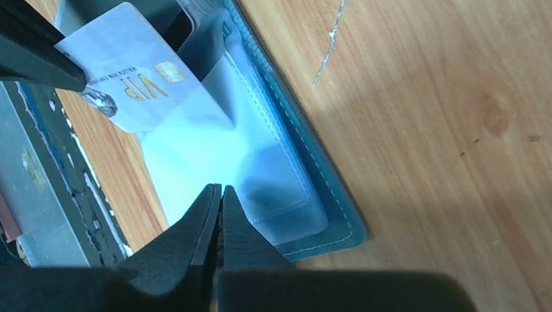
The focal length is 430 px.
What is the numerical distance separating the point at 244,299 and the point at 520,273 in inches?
3.68

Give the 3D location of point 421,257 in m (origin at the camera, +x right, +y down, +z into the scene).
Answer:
(0.039, 0.027, 0.122)

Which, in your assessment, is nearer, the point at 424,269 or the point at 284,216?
the point at 424,269

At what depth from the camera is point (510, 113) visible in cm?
9.1

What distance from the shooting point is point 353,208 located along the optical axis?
0.13 metres

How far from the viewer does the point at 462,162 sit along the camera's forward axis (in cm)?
10.3

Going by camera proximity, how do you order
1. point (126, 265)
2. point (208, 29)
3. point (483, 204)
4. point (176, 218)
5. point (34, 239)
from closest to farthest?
point (126, 265) < point (483, 204) < point (208, 29) < point (176, 218) < point (34, 239)

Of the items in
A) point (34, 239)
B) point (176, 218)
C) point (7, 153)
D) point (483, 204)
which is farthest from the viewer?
point (34, 239)

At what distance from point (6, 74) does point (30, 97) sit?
19.5 centimetres

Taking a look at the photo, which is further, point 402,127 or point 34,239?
point 34,239

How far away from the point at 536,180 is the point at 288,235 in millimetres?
76

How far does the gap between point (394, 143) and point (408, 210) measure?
1.9cm

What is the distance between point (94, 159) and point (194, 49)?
0.18 m

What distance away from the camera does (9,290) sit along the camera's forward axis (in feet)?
0.10

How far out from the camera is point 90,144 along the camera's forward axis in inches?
10.89

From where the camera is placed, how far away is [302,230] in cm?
14.2

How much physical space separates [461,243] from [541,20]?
0.181 feet

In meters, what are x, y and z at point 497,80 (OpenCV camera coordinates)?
(0.044, -0.015, 0.091)

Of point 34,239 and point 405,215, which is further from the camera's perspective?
point 34,239

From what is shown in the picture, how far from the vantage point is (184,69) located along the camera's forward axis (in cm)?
14.0

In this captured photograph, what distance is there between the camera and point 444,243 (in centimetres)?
11.5

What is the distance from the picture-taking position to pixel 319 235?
13.9 cm

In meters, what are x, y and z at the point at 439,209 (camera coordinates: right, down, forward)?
(0.040, 0.013, 0.112)
